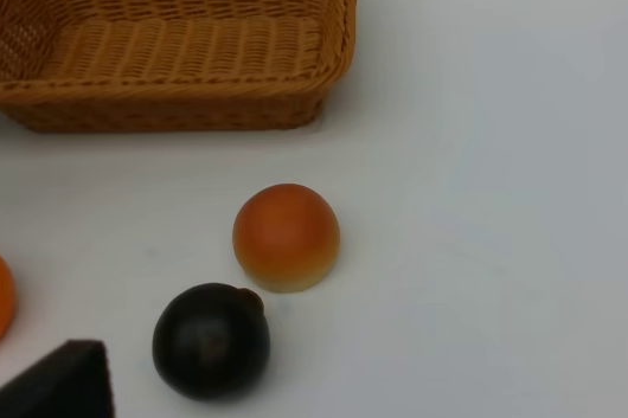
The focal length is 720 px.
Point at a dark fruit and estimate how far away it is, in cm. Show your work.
Position in the image: (211, 340)
Edges: (153, 342), (269, 342)
Span in pixels = 269 - 153 = 116 px
Real span ~ 6.1 cm
Depth = focal length * real span / span in pixels = 720 * 6.1 / 116 = 37.9 cm
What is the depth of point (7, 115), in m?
0.53
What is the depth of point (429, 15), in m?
0.64
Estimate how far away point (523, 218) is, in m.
0.48
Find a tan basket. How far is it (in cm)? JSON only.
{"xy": [203, 37], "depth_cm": 64.9}
